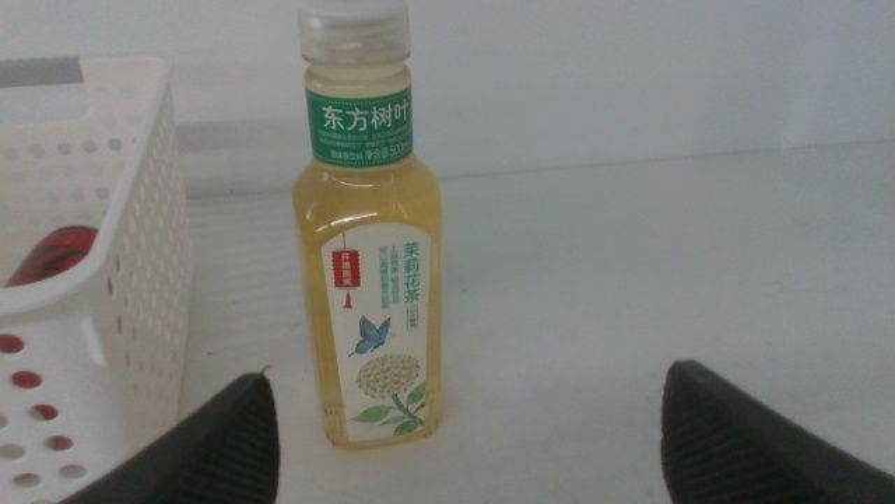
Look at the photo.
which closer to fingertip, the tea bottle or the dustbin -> The tea bottle is the closer one.
